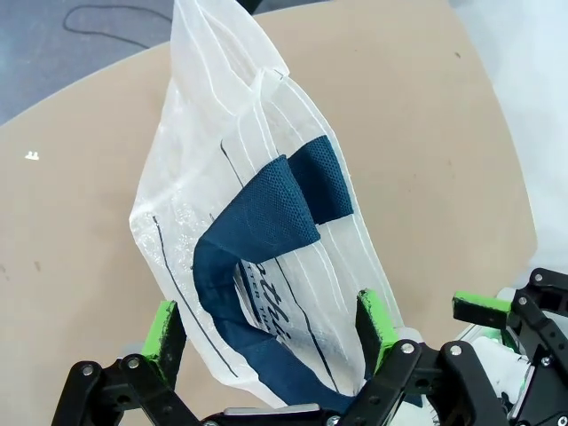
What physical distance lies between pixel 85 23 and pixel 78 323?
1428mm

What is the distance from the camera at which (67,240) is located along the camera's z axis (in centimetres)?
31.9

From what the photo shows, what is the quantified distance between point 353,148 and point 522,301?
1.048ft

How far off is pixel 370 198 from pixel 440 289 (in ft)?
0.641

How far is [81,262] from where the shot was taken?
323 mm

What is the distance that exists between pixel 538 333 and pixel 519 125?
1.342 meters

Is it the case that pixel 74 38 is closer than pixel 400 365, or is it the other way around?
pixel 400 365

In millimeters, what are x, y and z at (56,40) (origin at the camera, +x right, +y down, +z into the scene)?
(-1036, -808, 1039)

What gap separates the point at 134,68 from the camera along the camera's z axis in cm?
34.0

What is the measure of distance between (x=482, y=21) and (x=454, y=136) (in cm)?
96.3

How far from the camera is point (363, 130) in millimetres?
421

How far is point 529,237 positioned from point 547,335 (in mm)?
597

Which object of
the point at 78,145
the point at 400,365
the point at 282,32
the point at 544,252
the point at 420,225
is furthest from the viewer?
the point at 544,252

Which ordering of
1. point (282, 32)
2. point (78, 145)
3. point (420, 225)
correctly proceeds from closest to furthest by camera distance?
point (78, 145) < point (282, 32) < point (420, 225)

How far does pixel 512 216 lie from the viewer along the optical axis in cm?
52.2

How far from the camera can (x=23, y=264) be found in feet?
0.985

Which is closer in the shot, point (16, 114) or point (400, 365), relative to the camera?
point (400, 365)

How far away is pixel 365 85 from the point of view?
42.4cm

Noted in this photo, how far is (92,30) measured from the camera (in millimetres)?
1092

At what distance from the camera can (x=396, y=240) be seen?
0.434 m

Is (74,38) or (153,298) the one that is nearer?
(153,298)

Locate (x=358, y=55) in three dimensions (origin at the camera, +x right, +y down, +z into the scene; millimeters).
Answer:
(110, -238, 423)

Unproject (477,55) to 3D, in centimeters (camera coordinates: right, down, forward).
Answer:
(38.9, -32.5, 50.4)
